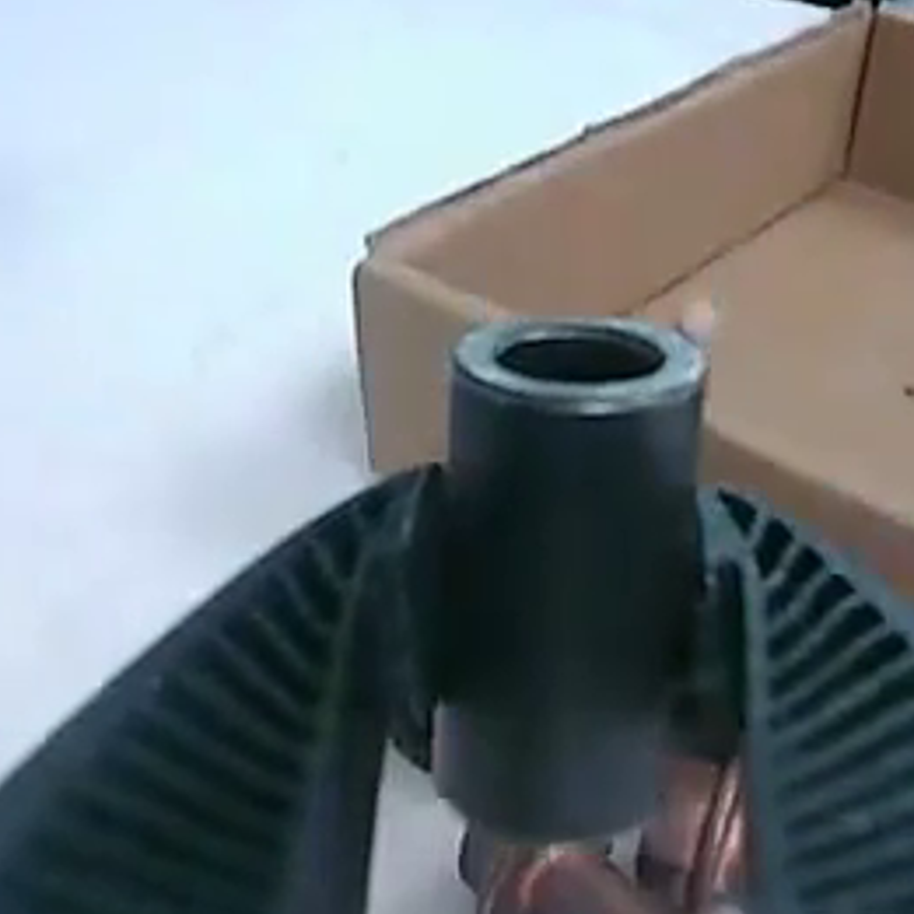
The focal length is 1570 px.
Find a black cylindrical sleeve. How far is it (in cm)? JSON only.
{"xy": [579, 411], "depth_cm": 11.2}
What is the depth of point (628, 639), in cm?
11.9
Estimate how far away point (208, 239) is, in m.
0.369
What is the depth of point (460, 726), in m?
0.125
